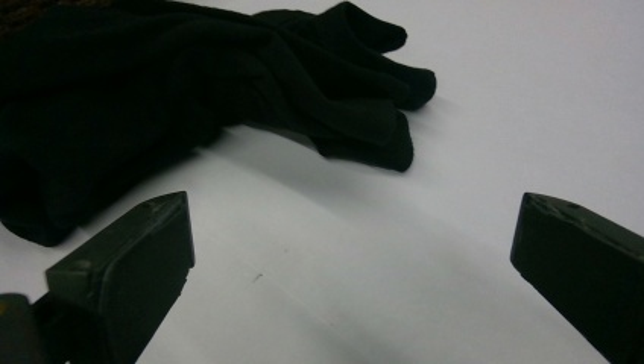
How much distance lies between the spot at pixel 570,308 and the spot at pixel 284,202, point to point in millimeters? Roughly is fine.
About 135 millimeters, straight-line.
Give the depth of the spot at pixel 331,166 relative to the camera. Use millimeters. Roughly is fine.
198 millimeters or so.
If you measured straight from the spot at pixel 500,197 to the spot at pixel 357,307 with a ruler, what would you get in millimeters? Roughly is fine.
approx 98 millimeters
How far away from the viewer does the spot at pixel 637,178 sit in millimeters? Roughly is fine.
It's 180 millimeters away.
